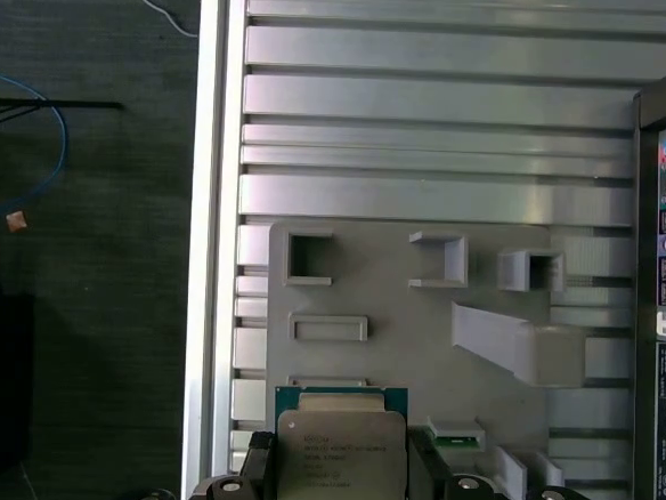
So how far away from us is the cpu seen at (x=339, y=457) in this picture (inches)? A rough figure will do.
6 in or so.

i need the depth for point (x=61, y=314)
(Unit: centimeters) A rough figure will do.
Roughly 116 cm from the viewpoint.

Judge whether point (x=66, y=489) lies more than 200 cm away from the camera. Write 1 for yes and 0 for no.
0

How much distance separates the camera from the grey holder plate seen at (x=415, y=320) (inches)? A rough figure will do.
It's roughly 14 in from the lens.

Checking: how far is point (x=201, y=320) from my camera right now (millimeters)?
Its depth is about 347 mm.

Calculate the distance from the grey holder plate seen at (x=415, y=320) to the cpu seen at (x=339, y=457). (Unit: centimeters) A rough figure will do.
Estimated: 21 cm.

